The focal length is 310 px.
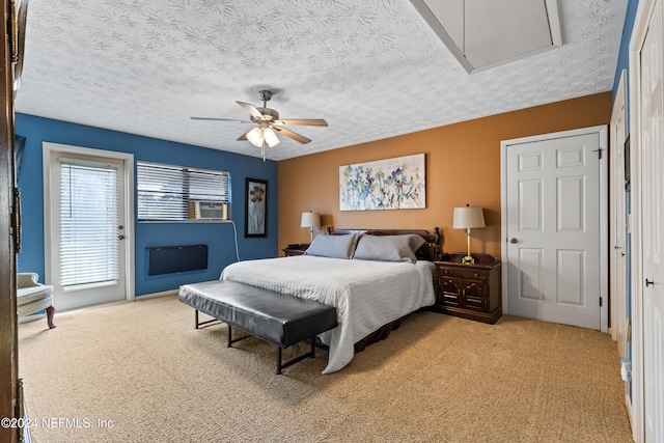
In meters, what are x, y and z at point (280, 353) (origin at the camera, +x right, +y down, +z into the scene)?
(-0.38, 0.99, 2.34)

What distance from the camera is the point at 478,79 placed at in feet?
9.39

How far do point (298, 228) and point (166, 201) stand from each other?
7.61ft

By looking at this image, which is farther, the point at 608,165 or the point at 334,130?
the point at 334,130

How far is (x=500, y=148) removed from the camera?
373 cm

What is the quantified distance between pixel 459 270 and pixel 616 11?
101 inches

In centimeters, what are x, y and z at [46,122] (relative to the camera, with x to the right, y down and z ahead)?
(-346, -119, 379)

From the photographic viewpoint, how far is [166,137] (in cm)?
470

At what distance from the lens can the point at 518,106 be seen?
3527mm

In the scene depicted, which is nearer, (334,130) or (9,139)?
(9,139)

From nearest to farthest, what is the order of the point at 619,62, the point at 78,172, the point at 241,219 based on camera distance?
the point at 619,62, the point at 78,172, the point at 241,219

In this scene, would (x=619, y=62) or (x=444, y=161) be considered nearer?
(x=619, y=62)

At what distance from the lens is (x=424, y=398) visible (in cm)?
203

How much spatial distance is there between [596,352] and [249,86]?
3868 millimetres

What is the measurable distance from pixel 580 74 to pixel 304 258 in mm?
3465

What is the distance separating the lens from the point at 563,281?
3.37 m

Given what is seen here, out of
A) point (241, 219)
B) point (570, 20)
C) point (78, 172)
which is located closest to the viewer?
point (570, 20)

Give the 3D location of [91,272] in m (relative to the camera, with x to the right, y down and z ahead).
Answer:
(-3.22, 0.68, 4.20)

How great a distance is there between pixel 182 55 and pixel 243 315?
2.07 meters

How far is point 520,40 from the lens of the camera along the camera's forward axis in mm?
2213

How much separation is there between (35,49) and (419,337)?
12.9 feet

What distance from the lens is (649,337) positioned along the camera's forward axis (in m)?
1.38

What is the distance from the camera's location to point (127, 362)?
2.57m
